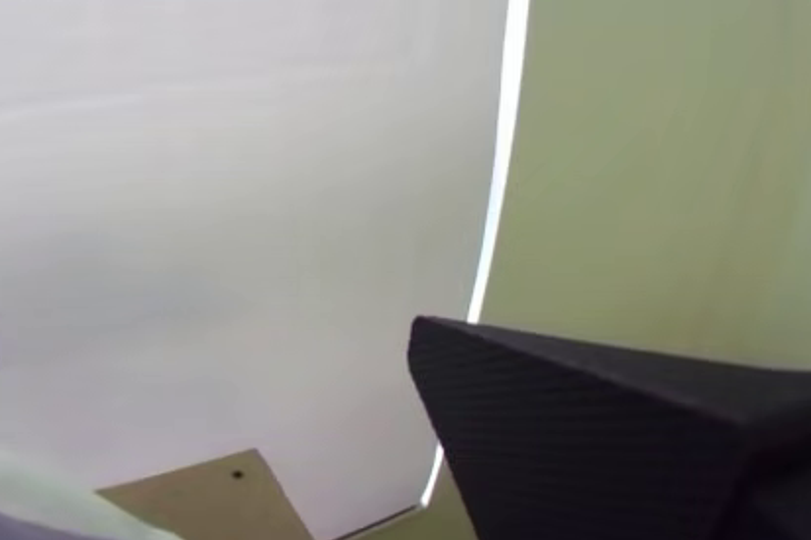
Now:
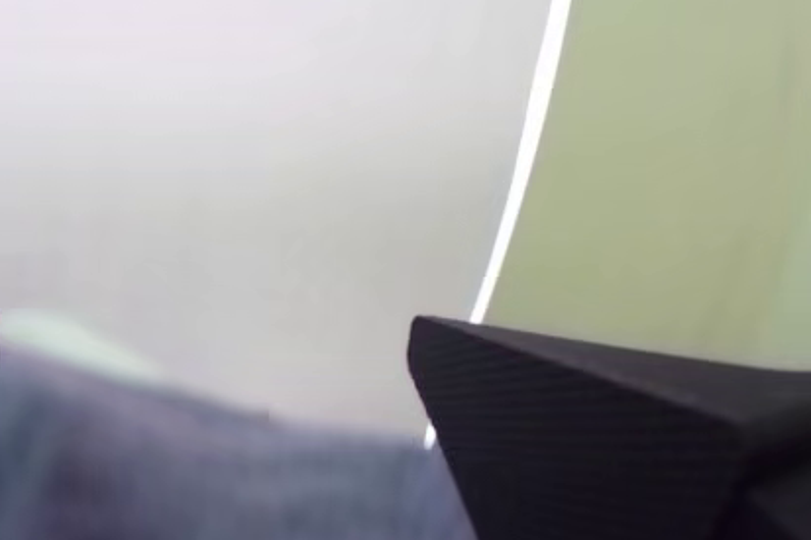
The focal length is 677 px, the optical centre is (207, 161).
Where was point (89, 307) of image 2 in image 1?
[82, 369]
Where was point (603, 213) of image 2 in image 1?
[596, 177]
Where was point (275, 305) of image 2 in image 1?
[265, 332]
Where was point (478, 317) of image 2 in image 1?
[475, 314]
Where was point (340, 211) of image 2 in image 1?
[314, 234]
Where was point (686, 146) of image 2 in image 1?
[676, 92]
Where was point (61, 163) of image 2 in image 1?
[24, 249]
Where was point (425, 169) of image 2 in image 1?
[396, 175]
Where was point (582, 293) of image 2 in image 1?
[585, 258]
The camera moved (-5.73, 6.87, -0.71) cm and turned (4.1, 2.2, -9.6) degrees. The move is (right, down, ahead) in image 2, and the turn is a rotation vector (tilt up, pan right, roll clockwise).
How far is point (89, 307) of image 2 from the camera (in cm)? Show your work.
Match in image 1: (82, 369)
Lens distortion: too large to triangulate
Depth: about 50.0 cm
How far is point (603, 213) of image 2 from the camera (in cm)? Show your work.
Match in image 1: (596, 177)
Lens distortion: too large to triangulate
Depth: about 62.3 cm
